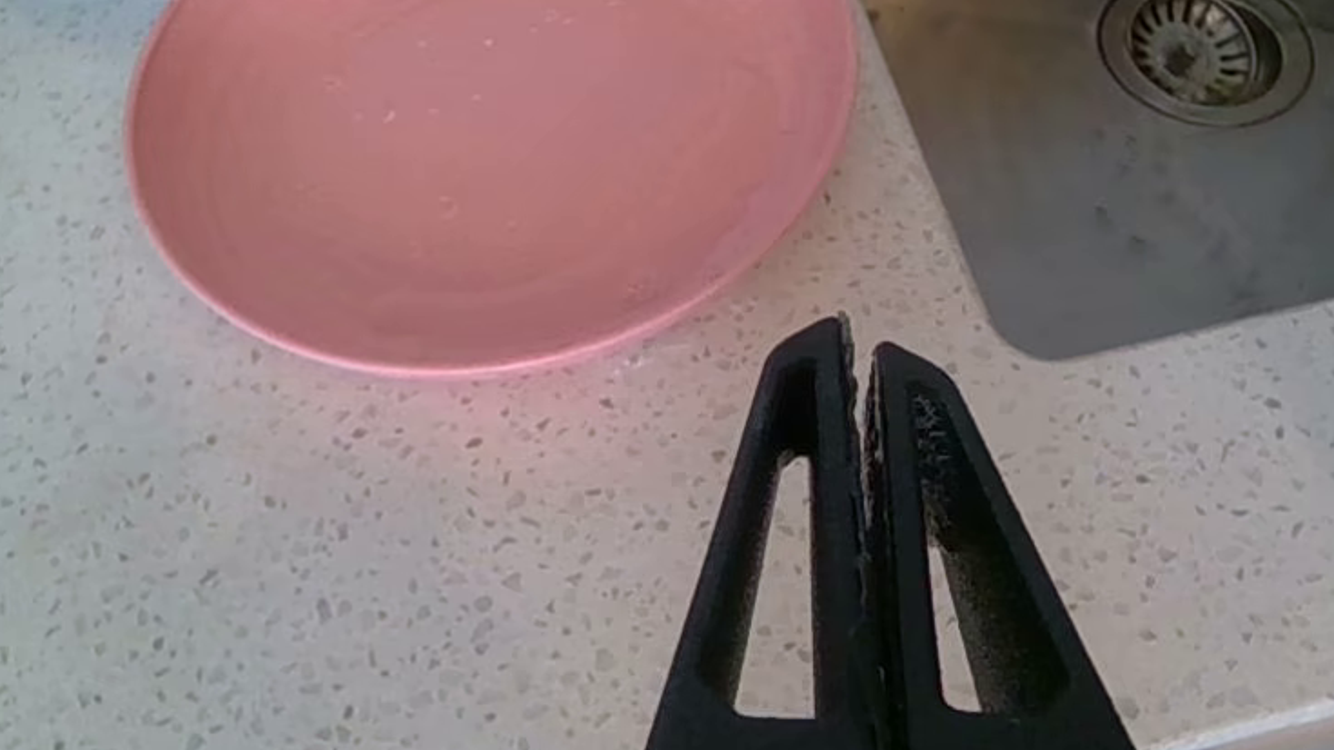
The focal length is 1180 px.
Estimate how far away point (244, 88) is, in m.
0.358
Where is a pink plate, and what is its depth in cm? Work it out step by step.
Position in the image: (500, 75)
Edge pixels: (130, 116), (854, 87)
Apparent size = √((854 − 130)² + (116 − 87)²) = 725 px
Real size ≈ 20.6 cm
Depth = focal length × real size / apparent size = 1180 × 20.6 / 725 = 33.5 cm
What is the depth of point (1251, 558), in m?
0.279
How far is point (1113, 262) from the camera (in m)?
0.567
